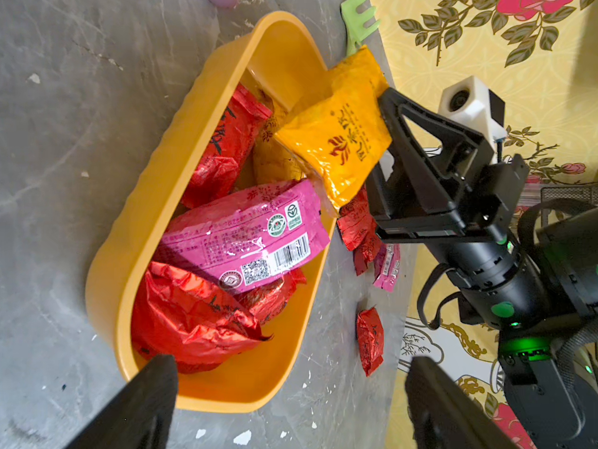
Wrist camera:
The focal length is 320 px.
deeper object, pixel 513,17 vs pixel 110,116 - pixel 513,17
pixel 131,154 camera depth - 194 mm
pixel 45,156 observed depth - 156 mm
closer: pixel 170,210 or pixel 419,336 - pixel 170,210
pixel 143,61 depth value - 192 mm
Euclidean distance pixel 170,210 to pixel 131,154 - 74 mm
